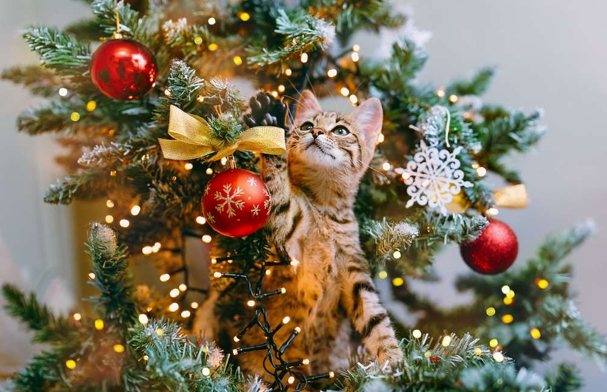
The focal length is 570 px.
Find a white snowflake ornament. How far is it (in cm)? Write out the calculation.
Location: (434, 177)
Endpoints: (425, 205), (442, 149)
Span in pixels = sqrt((442 - 425)**2 + (205 - 149)**2) = 59 px
Actual span ~ 5.7 cm
Distance from the camera = focal length * actual span / span in pixels = 570 * 5.7 / 59 = 55.1 cm
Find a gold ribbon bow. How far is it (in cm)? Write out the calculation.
Location: (206, 144)
Endpoints: (158, 139), (283, 143)
Span in pixels = sqrt((283 - 158)**2 + (143 - 139)**2) = 125 px
Actual span ~ 10.8 cm
Distance from the camera = focal length * actual span / span in pixels = 570 * 10.8 / 125 = 49.2 cm
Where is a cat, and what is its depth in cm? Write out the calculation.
Location: (320, 243)
Endpoints: (313, 95), (318, 372)
Span in pixels = sqrt((318 - 313)**2 + (372 - 95)**2) = 277 px
Actual span ~ 26.5 cm
Distance from the camera = focal length * actual span / span in pixels = 570 * 26.5 / 277 = 54.5 cm
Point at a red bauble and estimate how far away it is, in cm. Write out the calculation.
Location: (236, 203)
Endpoints: (202, 207), (271, 198)
Span in pixels = sqrt((271 - 202)**2 + (207 - 198)**2) = 70 px
Actual span ~ 5.8 cm
Distance from the camera = focal length * actual span / span in pixels = 570 * 5.8 / 70 = 47.2 cm
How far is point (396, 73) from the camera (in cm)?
60.6
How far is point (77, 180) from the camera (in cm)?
58.0
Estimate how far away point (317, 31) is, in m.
0.523
